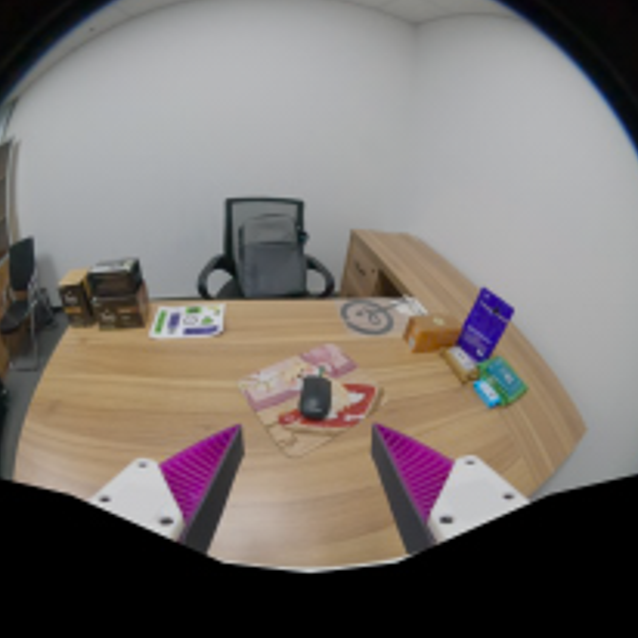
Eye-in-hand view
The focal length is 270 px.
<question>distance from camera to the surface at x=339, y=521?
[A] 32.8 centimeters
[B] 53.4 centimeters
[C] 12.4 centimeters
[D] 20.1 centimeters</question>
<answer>[A] 32.8 centimeters</answer>
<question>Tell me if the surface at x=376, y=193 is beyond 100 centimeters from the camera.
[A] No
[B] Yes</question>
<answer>[B] Yes</answer>
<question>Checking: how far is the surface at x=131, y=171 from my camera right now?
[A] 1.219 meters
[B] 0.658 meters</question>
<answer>[A] 1.219 meters</answer>
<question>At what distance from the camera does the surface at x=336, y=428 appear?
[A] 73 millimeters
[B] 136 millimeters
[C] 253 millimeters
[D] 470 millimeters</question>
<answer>[D] 470 millimeters</answer>
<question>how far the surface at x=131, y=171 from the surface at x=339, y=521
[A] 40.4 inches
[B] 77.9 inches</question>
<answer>[B] 77.9 inches</answer>
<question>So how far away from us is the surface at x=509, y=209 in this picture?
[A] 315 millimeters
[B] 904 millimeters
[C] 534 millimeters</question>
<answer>[B] 904 millimeters</answer>
